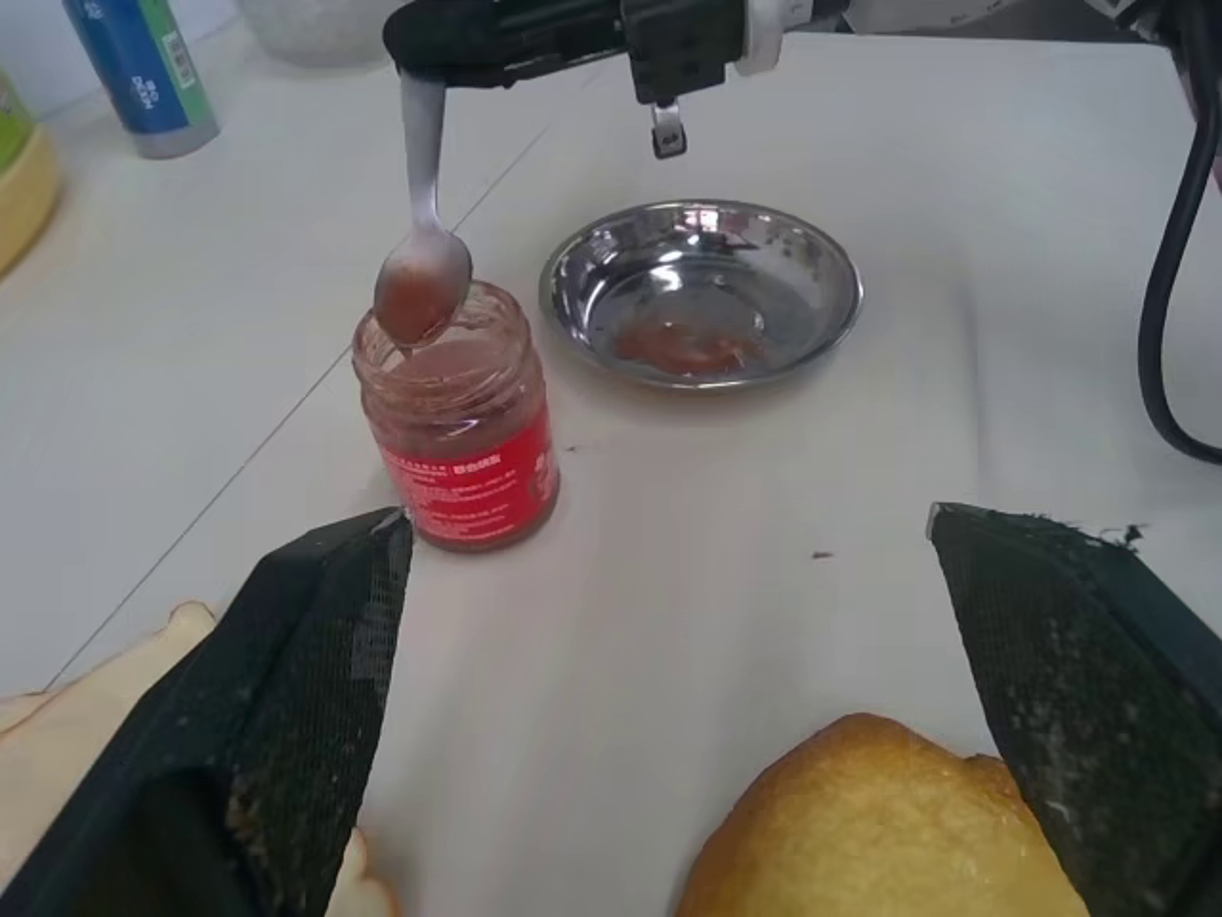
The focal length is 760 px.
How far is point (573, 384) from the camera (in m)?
0.32
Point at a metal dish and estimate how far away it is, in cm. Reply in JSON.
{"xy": [745, 285], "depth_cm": 35.0}
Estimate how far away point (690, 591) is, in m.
0.24
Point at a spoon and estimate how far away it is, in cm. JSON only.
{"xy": [422, 285], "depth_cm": 21.8}
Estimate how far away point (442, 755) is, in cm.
21.3
